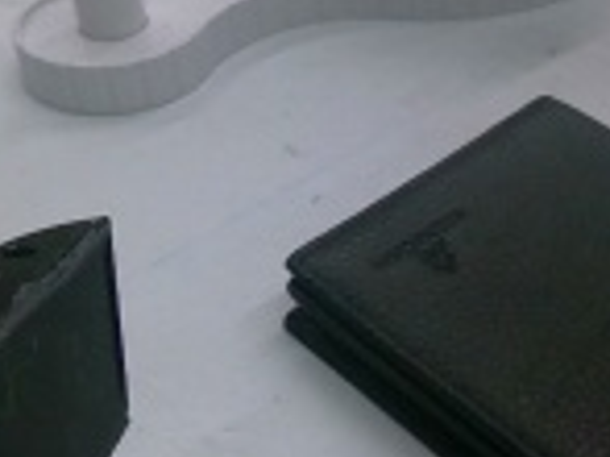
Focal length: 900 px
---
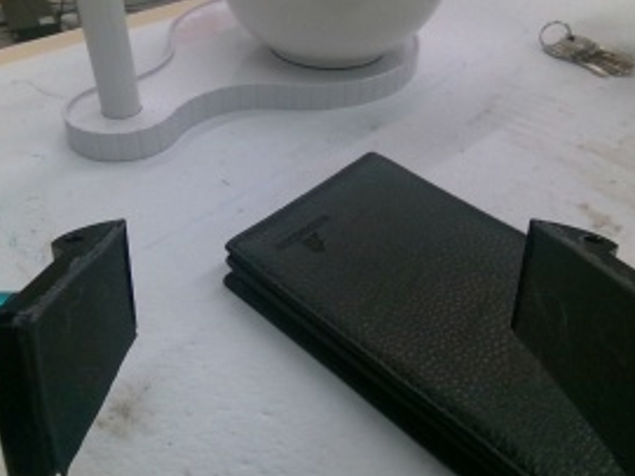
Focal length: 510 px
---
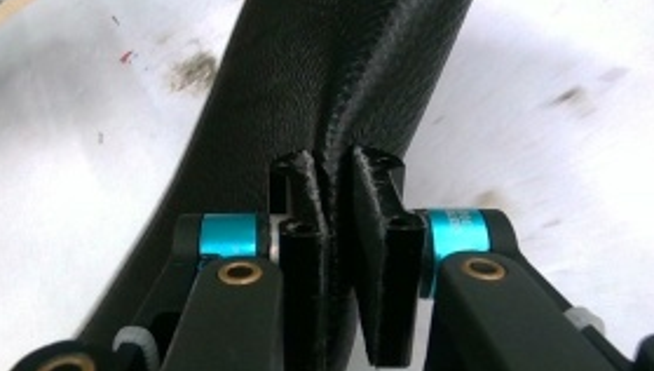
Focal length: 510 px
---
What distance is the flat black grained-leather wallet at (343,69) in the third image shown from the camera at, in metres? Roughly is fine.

0.11 metres.

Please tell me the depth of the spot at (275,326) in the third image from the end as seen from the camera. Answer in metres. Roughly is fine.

0.20 metres.

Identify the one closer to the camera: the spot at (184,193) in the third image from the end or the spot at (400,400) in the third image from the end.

The spot at (400,400) in the third image from the end.

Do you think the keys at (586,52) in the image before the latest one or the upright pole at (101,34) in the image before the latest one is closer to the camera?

The upright pole.

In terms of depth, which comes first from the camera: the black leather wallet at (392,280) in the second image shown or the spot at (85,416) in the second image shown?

The spot at (85,416) in the second image shown.

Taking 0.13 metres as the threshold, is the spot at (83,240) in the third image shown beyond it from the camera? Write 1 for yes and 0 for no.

1

